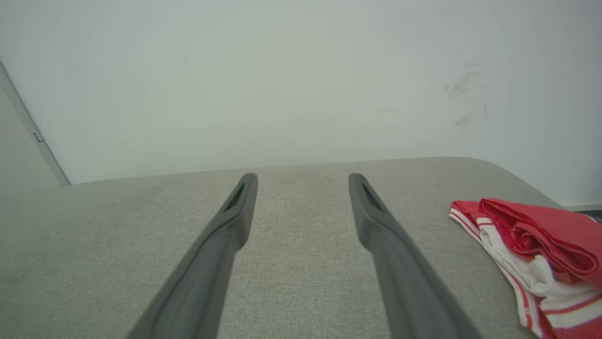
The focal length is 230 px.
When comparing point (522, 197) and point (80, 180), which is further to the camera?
point (80, 180)

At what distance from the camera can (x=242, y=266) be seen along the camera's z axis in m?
0.262

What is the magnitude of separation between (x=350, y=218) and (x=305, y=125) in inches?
16.02

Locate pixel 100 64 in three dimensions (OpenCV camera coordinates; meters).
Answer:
(-0.598, -0.303, 0.665)

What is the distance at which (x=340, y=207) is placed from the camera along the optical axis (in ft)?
1.122

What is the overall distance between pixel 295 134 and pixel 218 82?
0.262 metres

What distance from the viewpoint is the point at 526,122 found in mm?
593

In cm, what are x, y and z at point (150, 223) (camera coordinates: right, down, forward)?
(-23.5, 9.2, 35.5)

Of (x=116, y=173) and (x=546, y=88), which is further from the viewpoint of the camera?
(x=116, y=173)

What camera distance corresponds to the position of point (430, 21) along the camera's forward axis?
20.65 inches

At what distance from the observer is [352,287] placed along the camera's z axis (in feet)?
0.749

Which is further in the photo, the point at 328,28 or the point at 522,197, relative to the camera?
the point at 328,28

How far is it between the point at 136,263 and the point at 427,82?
69.9 centimetres

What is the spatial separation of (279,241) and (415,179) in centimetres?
26.5

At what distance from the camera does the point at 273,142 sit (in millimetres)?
706

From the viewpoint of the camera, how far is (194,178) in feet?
1.662

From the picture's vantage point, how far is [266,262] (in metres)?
0.263

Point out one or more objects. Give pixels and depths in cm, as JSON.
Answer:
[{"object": "garment", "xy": [536, 249], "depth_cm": 20.4}]
